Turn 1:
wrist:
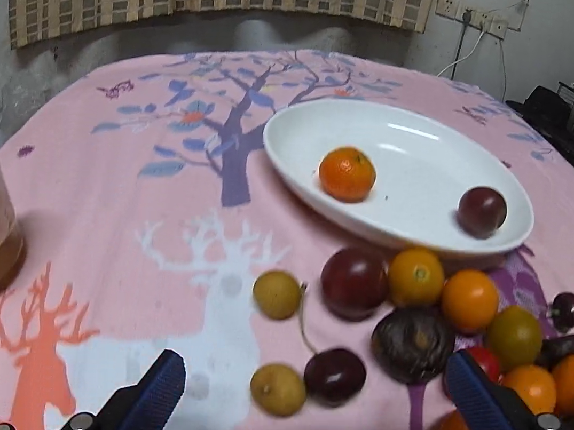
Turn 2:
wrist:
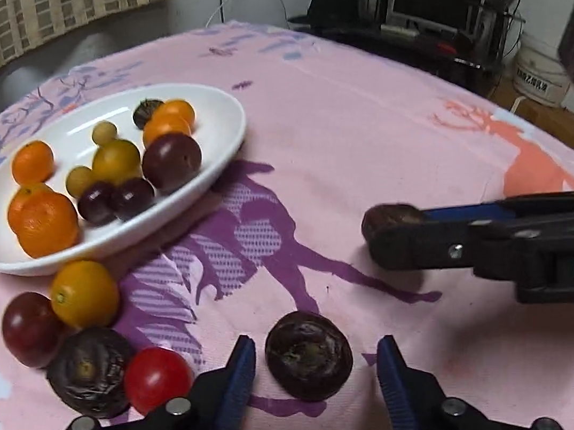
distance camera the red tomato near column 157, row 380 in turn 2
112 millimetres
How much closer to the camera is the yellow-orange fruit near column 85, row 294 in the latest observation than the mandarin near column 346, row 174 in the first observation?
107 millimetres
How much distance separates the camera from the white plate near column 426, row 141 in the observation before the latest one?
351 millimetres
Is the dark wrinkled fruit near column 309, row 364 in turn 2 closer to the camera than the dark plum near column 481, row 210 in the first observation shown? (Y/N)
Y
